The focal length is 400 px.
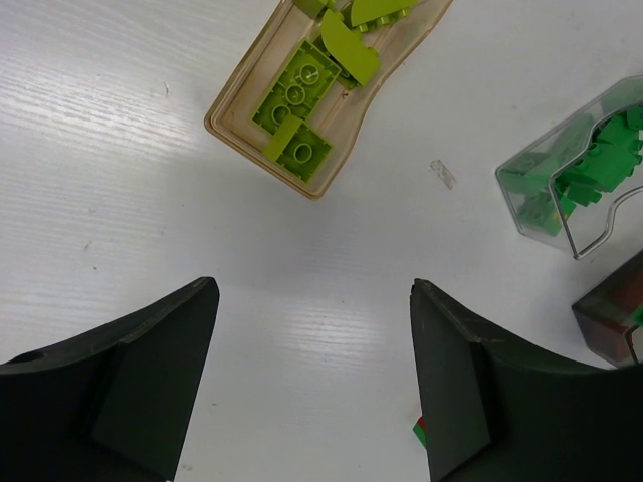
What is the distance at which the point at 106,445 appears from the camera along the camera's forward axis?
0.256 ft

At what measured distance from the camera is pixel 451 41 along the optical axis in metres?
0.30

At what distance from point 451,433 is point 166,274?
0.813 ft

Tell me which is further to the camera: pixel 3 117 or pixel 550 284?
pixel 550 284

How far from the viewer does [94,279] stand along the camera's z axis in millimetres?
280

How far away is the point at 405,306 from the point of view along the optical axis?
357mm

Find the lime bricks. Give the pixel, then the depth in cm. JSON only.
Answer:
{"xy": [296, 90], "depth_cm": 26.5}

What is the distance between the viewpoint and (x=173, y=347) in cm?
10.9

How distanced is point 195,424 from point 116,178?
0.21 m

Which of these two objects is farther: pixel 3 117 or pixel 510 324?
pixel 510 324

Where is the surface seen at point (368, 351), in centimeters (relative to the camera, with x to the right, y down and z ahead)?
(4.2, 9.8, 36.0)

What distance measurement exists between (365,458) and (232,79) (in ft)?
1.20

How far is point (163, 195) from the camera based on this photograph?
27.7 cm

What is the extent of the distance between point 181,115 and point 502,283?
1.044ft

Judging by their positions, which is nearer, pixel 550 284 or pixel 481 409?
pixel 481 409

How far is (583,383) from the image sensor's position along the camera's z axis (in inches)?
1.76

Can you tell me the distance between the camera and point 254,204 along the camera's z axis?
296 mm

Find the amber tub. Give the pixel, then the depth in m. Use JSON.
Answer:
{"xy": [231, 95], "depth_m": 0.270}

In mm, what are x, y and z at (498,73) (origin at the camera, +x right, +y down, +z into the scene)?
(144, -139, 318)
